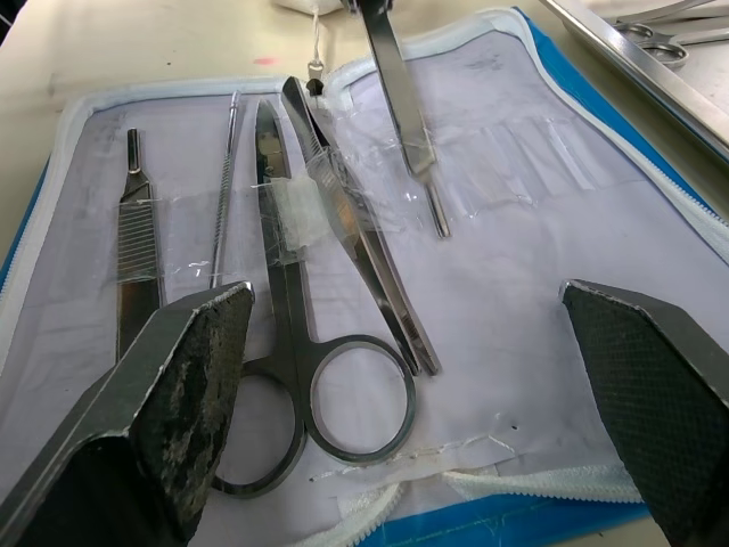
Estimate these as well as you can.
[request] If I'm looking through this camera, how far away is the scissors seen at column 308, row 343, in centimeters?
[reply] 10.1
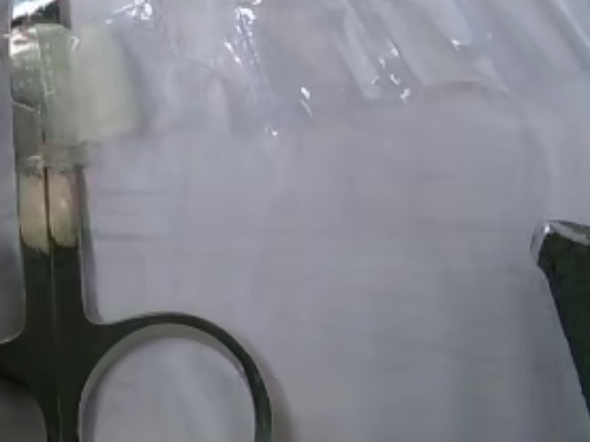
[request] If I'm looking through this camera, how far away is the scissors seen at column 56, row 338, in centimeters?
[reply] 9.9
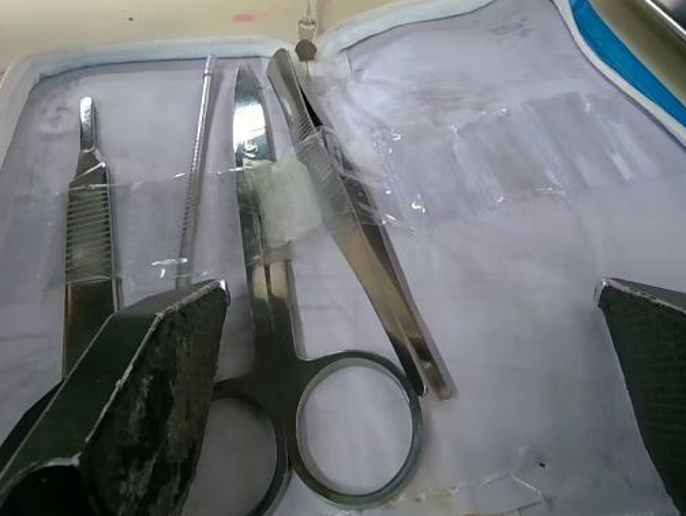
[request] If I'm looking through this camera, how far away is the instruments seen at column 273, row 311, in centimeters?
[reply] 10.7
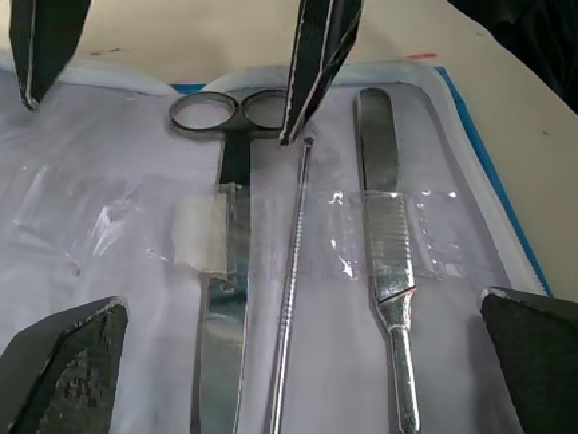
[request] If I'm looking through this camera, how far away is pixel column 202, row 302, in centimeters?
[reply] 11.3
